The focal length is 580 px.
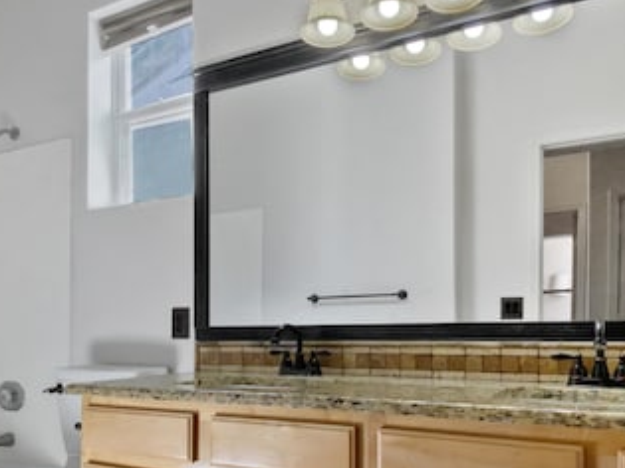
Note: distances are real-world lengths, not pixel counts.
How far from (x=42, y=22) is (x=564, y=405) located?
2887mm

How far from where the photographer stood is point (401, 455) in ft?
4.04

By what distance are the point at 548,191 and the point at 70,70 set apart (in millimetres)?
2228

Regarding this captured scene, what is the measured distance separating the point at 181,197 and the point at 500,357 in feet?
4.65

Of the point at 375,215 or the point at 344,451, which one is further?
the point at 375,215

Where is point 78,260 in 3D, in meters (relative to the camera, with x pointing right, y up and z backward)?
(-1.06, -0.13, -2.66)

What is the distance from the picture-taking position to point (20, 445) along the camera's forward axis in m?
2.71

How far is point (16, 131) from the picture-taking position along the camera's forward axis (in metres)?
2.96

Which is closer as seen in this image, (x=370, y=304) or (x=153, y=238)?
(x=370, y=304)

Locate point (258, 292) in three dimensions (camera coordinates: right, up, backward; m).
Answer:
(-0.20, -0.22, -2.13)

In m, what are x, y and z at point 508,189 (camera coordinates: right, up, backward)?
(0.57, 0.12, -1.71)

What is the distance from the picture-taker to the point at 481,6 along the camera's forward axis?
1.81m

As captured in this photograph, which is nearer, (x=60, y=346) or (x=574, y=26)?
(x=574, y=26)

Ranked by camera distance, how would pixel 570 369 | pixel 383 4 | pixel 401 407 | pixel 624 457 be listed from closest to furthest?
pixel 624 457 < pixel 401 407 < pixel 570 369 < pixel 383 4

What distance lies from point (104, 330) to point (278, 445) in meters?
1.40

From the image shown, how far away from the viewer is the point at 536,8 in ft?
5.72

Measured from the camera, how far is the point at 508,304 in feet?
5.49

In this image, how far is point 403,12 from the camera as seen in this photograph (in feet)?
6.14

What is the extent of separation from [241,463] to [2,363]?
6.39 feet

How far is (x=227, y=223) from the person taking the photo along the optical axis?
7.33 ft

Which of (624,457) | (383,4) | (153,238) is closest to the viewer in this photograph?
(624,457)

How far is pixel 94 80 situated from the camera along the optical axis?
9.14 feet

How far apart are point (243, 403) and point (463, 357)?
2.27 feet
